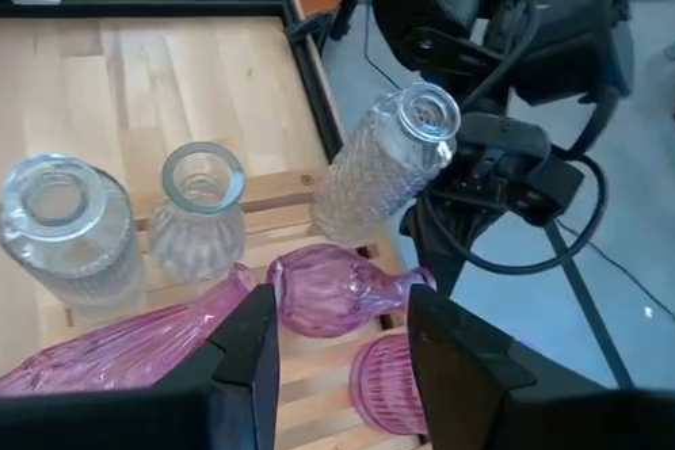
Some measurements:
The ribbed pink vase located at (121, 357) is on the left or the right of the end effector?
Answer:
left
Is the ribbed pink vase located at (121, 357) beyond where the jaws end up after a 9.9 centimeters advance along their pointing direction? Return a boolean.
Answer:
true
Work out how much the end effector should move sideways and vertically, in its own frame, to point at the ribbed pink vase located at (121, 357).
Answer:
left by 12.3 centimeters; down by 10.6 centimeters
